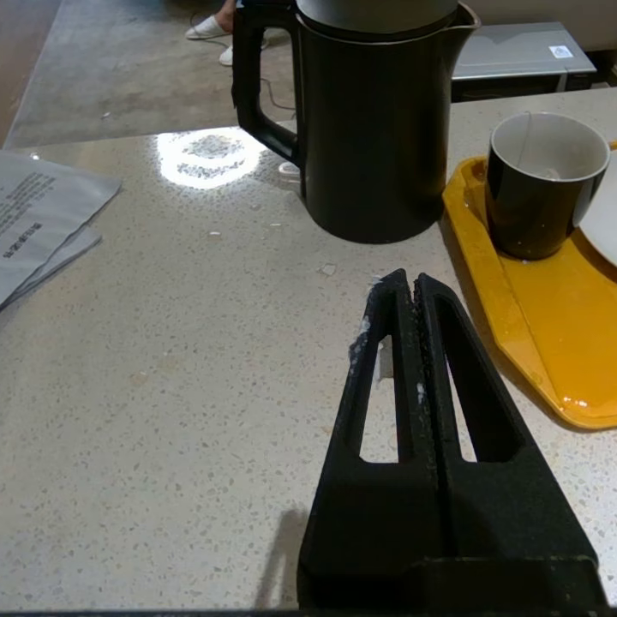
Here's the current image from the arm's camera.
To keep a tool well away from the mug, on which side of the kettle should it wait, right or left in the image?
Left.
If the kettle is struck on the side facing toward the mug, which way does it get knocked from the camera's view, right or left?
Left.
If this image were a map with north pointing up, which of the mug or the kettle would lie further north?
The kettle.
